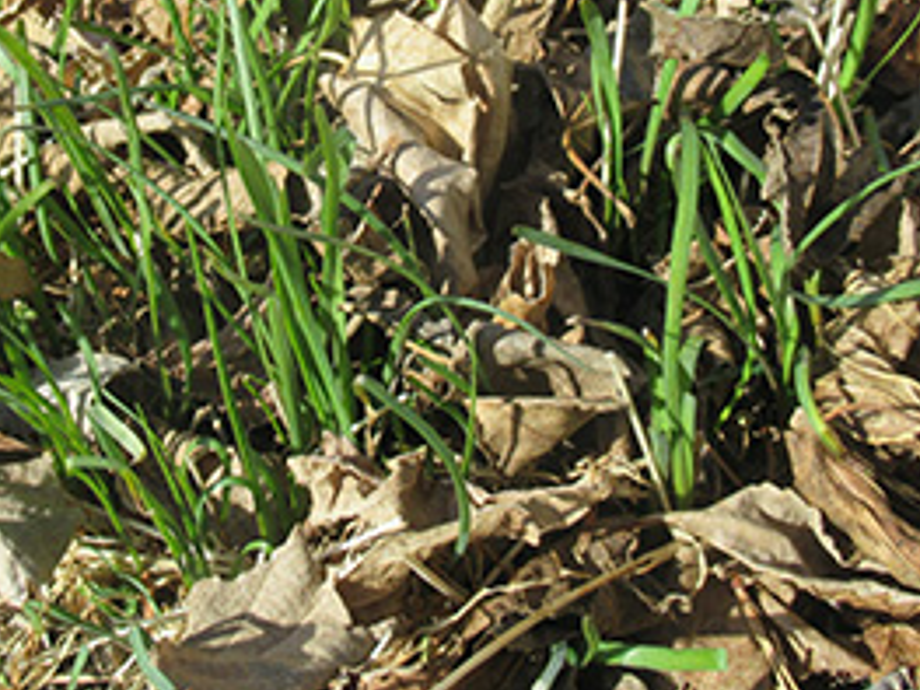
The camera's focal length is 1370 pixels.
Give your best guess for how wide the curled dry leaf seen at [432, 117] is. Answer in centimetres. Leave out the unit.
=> 4.5
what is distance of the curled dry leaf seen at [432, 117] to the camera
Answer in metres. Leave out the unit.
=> 0.383
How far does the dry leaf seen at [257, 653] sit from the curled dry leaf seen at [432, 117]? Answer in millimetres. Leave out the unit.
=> 151
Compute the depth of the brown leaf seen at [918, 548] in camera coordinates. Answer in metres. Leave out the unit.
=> 0.312
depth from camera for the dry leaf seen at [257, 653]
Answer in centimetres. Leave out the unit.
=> 30.9
